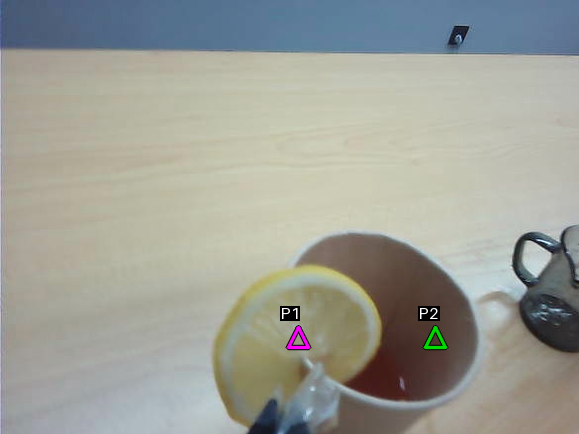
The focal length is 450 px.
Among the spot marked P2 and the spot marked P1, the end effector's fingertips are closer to the spot marked P1.
